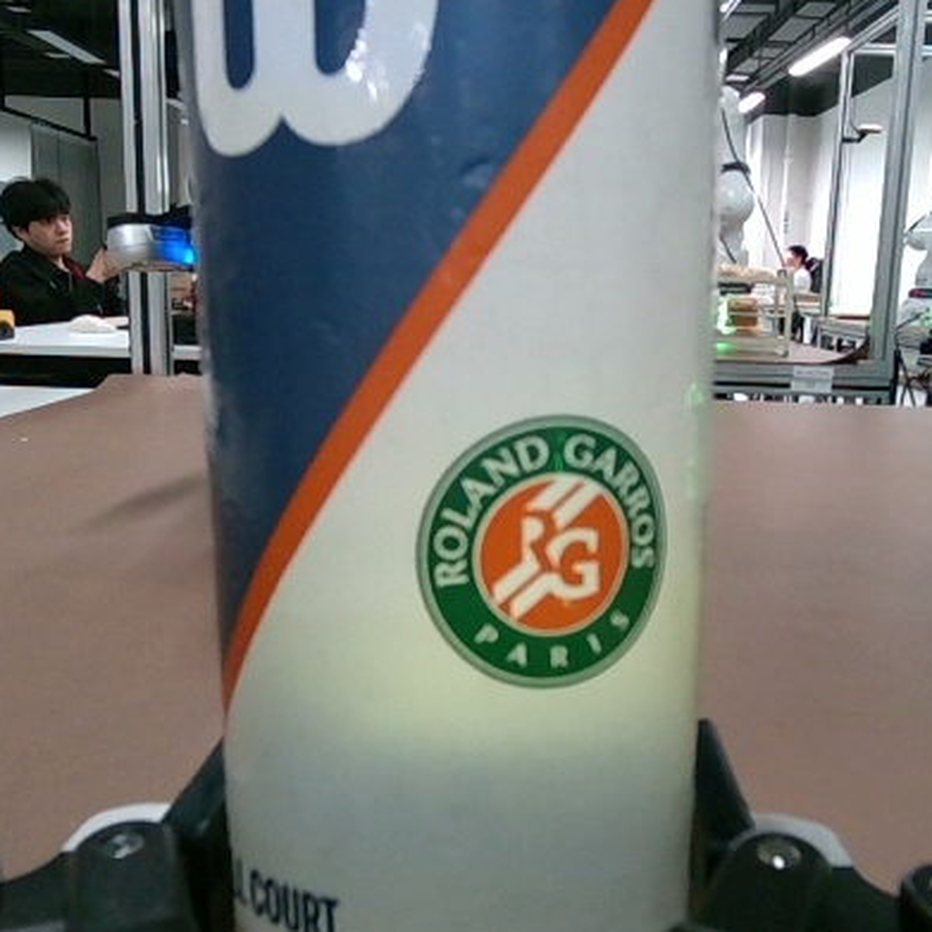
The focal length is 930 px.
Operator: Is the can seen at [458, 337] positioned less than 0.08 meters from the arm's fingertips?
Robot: No.
